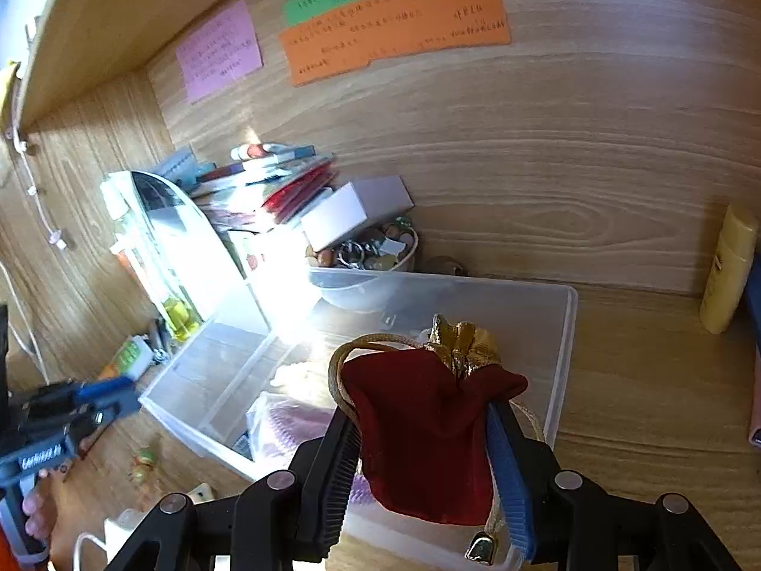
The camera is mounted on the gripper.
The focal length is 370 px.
(1) In a horizontally flipped, selfie-style version of this photo, is the yellow tube on the left or right?
Solution: left
(2) Panning a tight window horizontally from the red pouch toward the yellow tube: is that a pan to the right or left?
Solution: right
(3) Dragging both straight at the camera, does the yellow tube reach it before the red pouch?
Solution: no
(4) Raising the minimum range of a depth filter until one of the yellow tube or the red pouch is dropped, which goes first?
Solution: the red pouch
